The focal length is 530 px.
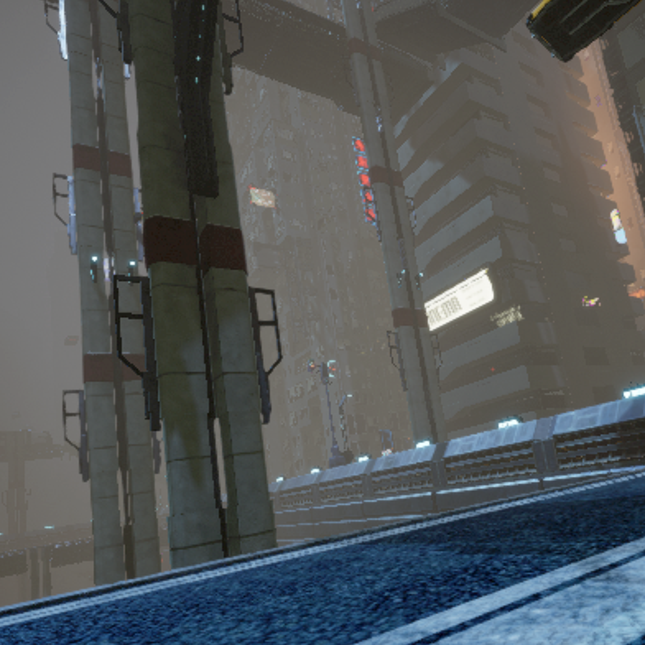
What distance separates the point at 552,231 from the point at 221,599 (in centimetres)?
4060

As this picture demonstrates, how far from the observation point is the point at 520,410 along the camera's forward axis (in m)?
33.8

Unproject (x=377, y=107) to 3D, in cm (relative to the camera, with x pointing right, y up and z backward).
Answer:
(367, 1314, -3446)

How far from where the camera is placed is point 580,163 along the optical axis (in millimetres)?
43770

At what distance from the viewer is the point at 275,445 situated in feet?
228

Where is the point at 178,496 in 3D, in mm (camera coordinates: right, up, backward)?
(-2883, -3583, -10861)

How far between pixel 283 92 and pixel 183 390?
67.7 meters

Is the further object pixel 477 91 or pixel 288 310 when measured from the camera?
pixel 288 310

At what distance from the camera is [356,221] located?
6718 centimetres

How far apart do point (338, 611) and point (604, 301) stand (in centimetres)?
4334

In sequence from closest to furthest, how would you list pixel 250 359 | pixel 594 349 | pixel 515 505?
pixel 515 505
pixel 250 359
pixel 594 349

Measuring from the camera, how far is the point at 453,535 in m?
3.98

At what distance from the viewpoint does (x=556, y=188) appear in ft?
133

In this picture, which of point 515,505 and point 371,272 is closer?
point 515,505

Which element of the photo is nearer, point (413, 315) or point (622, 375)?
point (413, 315)

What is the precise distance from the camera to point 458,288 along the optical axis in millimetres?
36912

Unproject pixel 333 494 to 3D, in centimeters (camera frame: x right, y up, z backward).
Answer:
(69, -1034, -3062)

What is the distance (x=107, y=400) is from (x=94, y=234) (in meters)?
6.88

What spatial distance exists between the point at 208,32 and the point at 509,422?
55.7 ft

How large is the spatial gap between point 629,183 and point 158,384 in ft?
194

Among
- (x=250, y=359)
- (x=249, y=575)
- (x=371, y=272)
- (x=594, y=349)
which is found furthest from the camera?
(x=371, y=272)

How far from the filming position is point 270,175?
6716 cm

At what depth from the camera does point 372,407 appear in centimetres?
6044
